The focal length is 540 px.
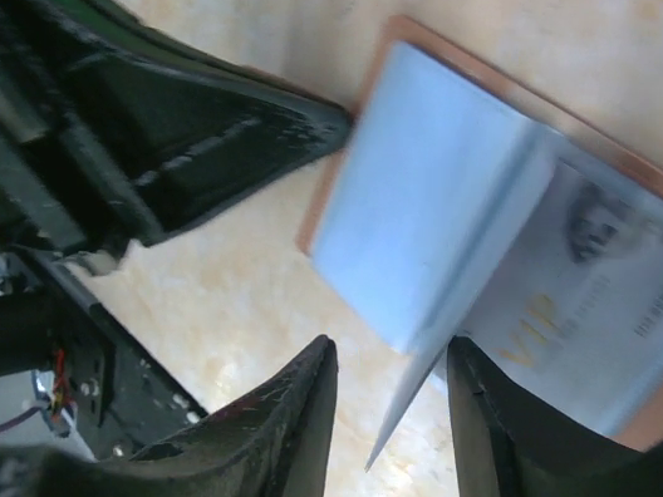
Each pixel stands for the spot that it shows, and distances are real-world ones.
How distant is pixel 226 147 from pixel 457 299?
3.89 inches

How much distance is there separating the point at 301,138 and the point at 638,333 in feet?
0.438

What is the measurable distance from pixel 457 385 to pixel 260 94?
124mm

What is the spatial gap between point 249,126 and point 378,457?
145 millimetres

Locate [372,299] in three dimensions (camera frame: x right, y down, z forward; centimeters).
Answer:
(1.6, 1.9, 20.7)

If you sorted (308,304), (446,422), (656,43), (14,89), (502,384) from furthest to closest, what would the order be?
(308,304)
(446,422)
(14,89)
(656,43)
(502,384)

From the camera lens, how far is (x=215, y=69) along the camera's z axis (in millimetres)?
194

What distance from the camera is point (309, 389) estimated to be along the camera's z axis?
0.104 metres

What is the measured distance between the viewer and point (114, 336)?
1.334 feet

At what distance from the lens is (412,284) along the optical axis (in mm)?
195

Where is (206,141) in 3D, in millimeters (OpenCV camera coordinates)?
(-43, -37, 199)

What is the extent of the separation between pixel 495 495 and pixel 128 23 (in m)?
0.186

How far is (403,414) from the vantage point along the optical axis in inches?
8.51

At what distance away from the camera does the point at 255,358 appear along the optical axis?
0.289m

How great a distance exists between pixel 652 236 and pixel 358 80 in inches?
4.96

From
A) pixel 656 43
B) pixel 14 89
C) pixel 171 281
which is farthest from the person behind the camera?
pixel 171 281

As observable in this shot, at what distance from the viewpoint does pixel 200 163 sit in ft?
0.669

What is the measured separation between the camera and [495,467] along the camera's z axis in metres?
0.074

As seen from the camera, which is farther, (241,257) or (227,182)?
(241,257)

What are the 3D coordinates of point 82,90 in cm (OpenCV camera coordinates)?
(-7.6, -4.9, 18.2)

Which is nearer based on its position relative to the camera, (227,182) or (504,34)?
(504,34)

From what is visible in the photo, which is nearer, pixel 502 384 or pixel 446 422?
pixel 502 384

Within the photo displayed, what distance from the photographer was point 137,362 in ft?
1.262
